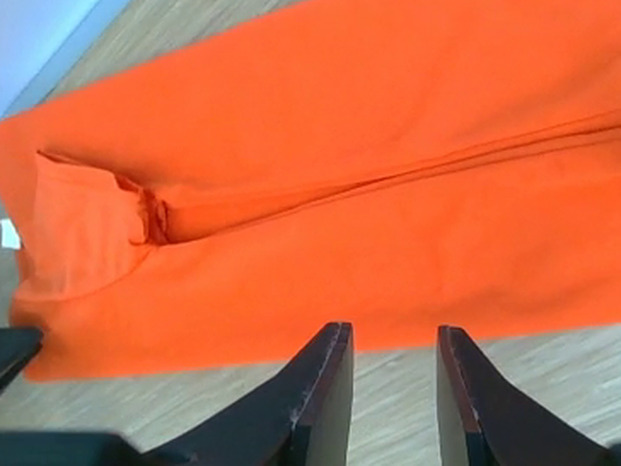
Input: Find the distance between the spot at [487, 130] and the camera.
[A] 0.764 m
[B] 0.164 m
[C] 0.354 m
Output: C
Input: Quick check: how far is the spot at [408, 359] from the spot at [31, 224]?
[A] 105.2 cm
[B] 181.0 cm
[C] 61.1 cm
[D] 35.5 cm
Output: D
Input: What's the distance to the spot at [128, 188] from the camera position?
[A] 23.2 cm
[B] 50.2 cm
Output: B
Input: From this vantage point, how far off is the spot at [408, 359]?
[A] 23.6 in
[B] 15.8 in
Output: B
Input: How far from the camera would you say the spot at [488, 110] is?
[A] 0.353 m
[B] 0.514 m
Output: A
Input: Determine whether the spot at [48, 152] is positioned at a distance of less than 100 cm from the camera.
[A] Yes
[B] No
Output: A
